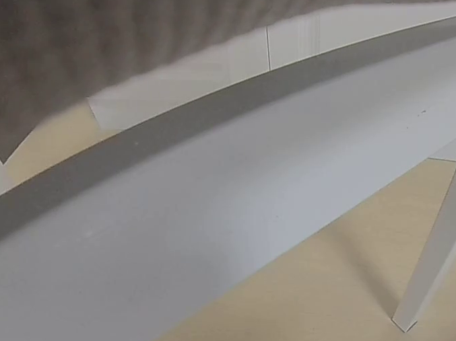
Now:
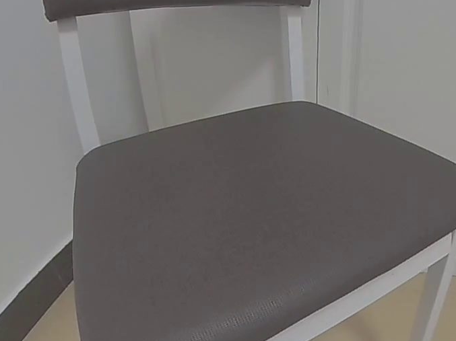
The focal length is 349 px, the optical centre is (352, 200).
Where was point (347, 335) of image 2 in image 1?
[326, 248]
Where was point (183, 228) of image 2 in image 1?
out of view
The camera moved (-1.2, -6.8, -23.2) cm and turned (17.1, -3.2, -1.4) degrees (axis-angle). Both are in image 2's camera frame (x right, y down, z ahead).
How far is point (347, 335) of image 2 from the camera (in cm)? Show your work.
Same point in image 1: (326, 248)
Lens distortion: too large to triangulate
Estimated depth ≈ 69.5 cm
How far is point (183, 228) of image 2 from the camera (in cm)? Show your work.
Same point in image 1: out of view, so can't triangulate
Estimated depth ≈ 26.1 cm
